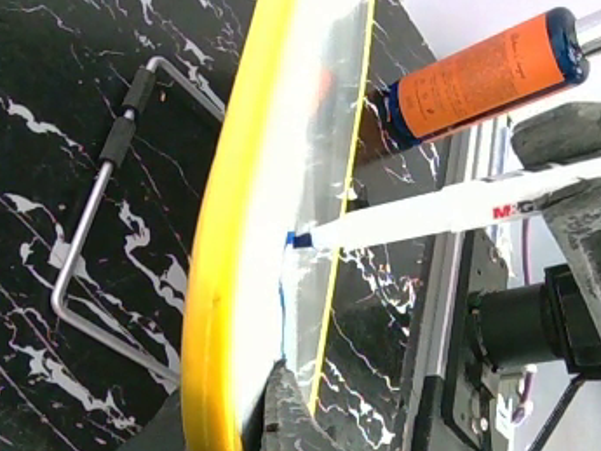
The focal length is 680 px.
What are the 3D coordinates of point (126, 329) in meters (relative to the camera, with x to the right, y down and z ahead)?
(-0.078, 0.047, 0.297)

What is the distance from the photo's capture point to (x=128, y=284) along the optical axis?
305 mm

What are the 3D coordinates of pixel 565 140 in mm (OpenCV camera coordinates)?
(52, -16, 142)

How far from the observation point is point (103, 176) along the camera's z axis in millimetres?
309

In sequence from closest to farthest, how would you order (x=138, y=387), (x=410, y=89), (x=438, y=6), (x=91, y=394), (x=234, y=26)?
(x=91, y=394)
(x=138, y=387)
(x=234, y=26)
(x=410, y=89)
(x=438, y=6)

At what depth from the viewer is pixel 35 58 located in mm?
300

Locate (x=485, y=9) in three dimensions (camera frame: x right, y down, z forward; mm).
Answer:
(176, -206, 697)

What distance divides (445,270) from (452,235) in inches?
1.62

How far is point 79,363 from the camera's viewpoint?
0.894 feet

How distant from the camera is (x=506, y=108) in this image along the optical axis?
53.0 cm

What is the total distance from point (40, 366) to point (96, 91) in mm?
136

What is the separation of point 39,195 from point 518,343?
396mm

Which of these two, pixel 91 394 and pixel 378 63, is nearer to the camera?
pixel 91 394

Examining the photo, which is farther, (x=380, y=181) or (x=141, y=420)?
(x=380, y=181)

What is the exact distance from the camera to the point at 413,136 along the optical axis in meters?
0.56

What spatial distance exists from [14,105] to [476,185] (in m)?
0.21

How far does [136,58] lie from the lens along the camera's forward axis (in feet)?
1.15

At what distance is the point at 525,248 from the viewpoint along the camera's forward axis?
27.47 inches

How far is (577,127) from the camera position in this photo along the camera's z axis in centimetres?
14.0

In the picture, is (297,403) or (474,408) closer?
(297,403)

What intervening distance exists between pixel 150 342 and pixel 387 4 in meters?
0.42

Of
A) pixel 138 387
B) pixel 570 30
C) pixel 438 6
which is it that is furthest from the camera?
pixel 438 6

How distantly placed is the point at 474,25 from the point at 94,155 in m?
0.51
